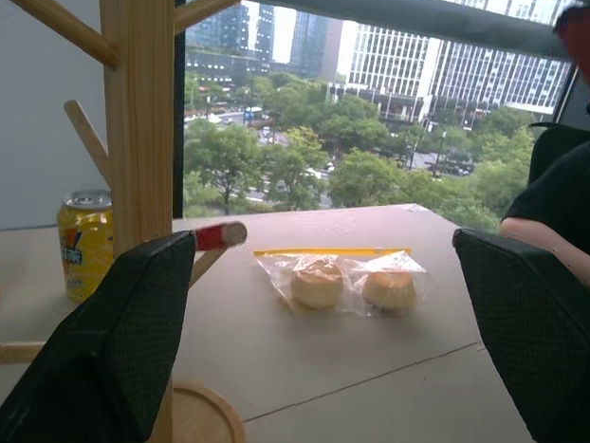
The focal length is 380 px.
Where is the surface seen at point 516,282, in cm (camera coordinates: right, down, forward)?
(4.4, 1.2, 7.3)

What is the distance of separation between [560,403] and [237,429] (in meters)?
0.256

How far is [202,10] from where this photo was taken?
0.178 metres

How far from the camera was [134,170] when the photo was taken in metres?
0.159

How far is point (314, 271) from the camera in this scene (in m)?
0.422

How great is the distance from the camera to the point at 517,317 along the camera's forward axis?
0.239 feet

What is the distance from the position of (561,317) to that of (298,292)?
368 millimetres

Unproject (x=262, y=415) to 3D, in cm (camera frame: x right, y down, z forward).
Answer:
(-2.6, 15.4, 29.6)

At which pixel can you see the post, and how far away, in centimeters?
(137, 116), 15.0 centimeters

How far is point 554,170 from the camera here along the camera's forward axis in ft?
2.707

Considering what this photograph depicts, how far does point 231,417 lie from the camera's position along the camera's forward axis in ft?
0.913

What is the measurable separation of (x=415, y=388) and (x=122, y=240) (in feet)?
0.979

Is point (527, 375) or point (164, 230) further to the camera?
point (164, 230)

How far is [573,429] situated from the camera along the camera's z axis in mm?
62

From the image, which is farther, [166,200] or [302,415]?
[302,415]

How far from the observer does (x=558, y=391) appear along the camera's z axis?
6.2 cm

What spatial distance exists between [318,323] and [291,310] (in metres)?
0.035

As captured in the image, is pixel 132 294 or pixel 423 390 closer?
pixel 132 294
